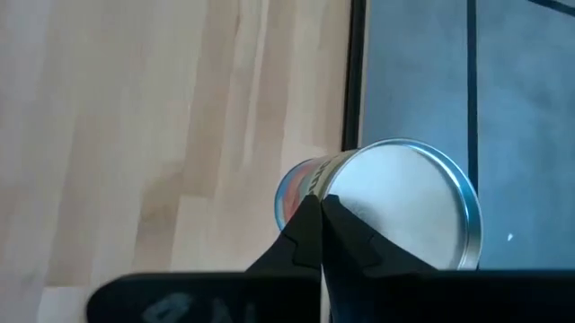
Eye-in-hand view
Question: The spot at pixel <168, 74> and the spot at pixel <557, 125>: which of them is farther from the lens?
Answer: spot at pixel <557, 125>

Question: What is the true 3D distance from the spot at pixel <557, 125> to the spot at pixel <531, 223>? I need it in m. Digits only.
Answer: 0.692

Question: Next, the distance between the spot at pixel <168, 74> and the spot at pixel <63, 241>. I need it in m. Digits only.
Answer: 0.254

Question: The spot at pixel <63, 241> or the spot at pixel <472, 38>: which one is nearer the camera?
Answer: spot at pixel <63, 241>

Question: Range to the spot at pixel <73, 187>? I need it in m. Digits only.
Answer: 0.367

